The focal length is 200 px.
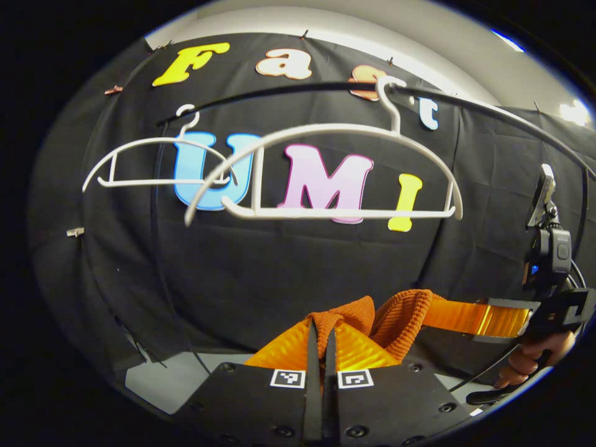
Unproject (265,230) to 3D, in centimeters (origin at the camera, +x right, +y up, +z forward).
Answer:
(-11.5, -2.6, 68.7)

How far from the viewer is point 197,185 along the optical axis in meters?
0.62

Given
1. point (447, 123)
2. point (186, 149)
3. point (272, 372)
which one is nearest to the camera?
point (272, 372)

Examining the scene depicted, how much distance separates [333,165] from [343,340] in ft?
2.28

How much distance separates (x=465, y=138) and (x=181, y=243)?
5.120ft

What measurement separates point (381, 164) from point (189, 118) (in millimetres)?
795

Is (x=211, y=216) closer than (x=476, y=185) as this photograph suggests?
Yes

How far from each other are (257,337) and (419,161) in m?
1.26

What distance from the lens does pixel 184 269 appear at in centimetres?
66.8

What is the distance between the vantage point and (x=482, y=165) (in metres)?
0.72

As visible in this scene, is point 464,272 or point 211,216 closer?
point 211,216

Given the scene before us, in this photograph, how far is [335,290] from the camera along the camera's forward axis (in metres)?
0.82

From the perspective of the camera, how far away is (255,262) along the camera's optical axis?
71.3cm

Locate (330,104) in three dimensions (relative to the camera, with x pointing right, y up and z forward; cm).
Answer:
(11.5, 54.8, 66.2)

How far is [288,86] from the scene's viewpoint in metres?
0.21

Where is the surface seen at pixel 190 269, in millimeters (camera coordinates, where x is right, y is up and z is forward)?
(-424, -196, 673)

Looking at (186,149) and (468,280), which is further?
(468,280)

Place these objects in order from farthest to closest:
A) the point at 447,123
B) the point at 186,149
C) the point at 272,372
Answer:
the point at 447,123 > the point at 186,149 > the point at 272,372

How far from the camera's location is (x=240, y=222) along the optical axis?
26.21 inches

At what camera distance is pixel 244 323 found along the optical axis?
2.587 feet

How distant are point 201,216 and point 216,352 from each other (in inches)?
34.37

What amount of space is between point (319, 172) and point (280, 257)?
379 millimetres

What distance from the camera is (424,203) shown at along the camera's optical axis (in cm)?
82.8
